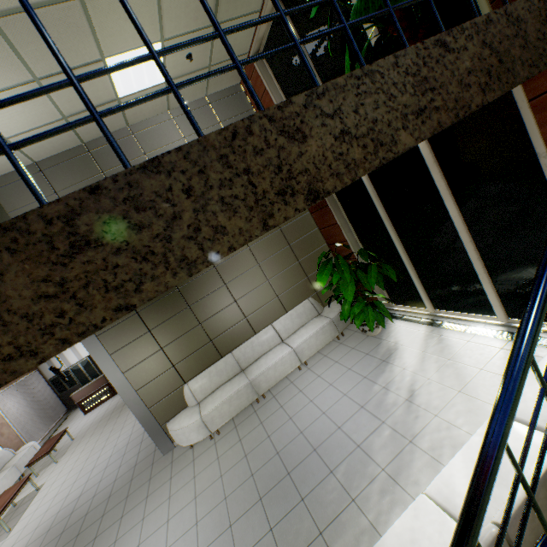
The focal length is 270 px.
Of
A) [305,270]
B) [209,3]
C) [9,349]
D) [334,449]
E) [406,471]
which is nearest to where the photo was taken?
[9,349]

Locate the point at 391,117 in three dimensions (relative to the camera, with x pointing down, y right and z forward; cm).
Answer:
(-52, 39, 91)

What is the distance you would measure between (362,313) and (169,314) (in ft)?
14.2

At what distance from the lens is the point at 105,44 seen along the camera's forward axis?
407cm

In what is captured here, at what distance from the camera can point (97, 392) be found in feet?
43.7

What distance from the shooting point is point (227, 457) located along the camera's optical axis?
199 inches

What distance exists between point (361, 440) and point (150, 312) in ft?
16.2

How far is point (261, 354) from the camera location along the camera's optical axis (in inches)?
266

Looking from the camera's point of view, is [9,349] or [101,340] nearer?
[9,349]

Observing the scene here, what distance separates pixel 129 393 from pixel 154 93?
673 centimetres

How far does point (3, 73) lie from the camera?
3.68m

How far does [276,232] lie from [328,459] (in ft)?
16.6

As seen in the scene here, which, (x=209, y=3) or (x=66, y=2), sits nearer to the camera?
(x=66, y=2)

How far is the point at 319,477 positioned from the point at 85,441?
33.5 feet

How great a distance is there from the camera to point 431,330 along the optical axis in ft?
17.3

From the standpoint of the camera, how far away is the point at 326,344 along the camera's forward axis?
6656mm

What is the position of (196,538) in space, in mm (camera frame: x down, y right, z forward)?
(3743, -1091, 3857)

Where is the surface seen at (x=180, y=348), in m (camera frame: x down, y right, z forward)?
(1.76, -2.18, 6.43)

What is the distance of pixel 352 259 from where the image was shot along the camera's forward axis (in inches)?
277

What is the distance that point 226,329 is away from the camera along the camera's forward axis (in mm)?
6777

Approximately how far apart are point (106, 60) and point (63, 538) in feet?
29.1

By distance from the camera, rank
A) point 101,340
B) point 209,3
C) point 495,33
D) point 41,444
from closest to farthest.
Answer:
point 495,33 → point 209,3 → point 101,340 → point 41,444

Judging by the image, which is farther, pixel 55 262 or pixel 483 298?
pixel 483 298
